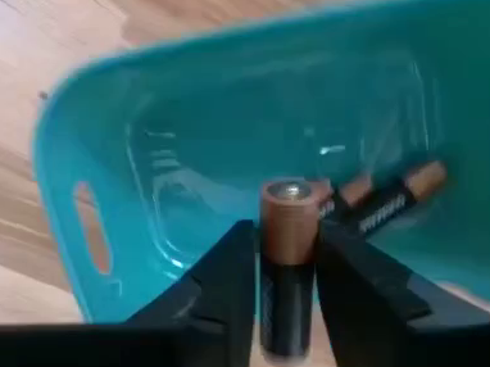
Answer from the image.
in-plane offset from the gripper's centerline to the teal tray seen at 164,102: 47 mm left, 20 mm up
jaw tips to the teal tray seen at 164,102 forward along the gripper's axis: 75 mm
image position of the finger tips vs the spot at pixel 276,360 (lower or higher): higher
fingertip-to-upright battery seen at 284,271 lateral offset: 3 mm left
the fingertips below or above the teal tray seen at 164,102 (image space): below
